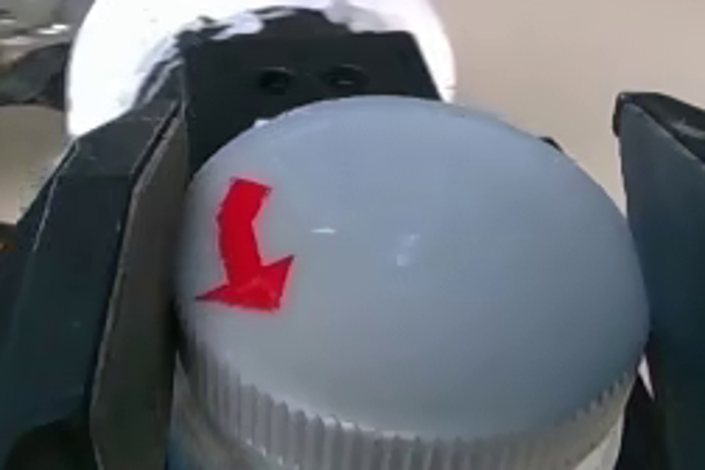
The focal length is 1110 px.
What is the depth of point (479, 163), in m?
0.122
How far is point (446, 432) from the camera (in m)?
0.097
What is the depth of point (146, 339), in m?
0.100
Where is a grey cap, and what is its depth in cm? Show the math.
Location: (415, 303)
Opposite edges: (180, 263), (644, 340)
Span in the image = sqrt((644 - 180)**2 + (340 - 263)**2) = 470 px
Real span ~ 4.7 cm
Depth = focal length * real span / span in the image = 1110 * 4.7 / 470 = 11.1 cm
